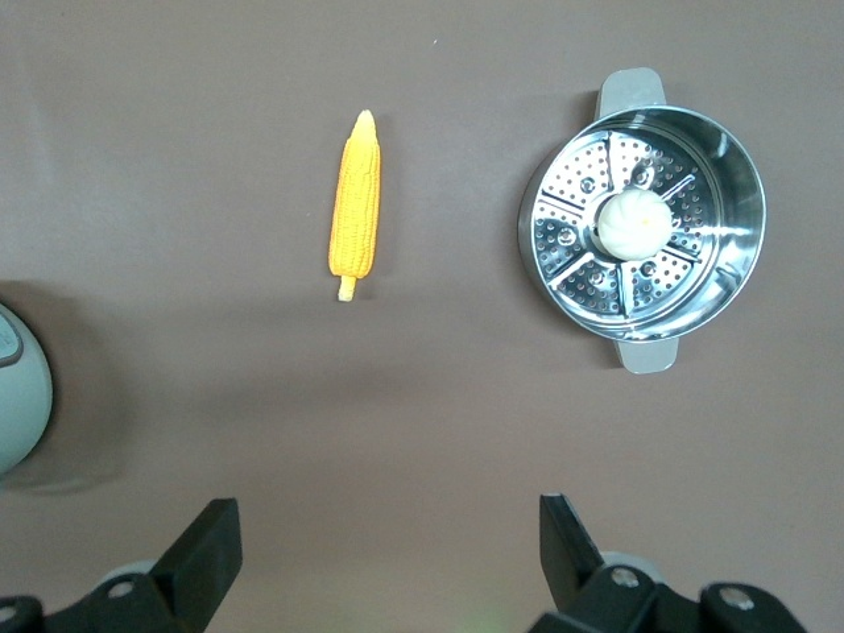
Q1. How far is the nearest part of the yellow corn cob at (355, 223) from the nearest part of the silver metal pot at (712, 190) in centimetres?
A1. about 15.1 centimeters

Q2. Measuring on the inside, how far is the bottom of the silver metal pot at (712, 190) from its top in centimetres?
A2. about 6.5 centimeters

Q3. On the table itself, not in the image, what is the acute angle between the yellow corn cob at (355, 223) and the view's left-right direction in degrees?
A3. about 82°

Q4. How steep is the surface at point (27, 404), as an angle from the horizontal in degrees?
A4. about 85°

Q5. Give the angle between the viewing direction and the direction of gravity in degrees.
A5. about 10°

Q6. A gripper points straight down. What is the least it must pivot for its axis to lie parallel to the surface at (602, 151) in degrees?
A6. about 85°

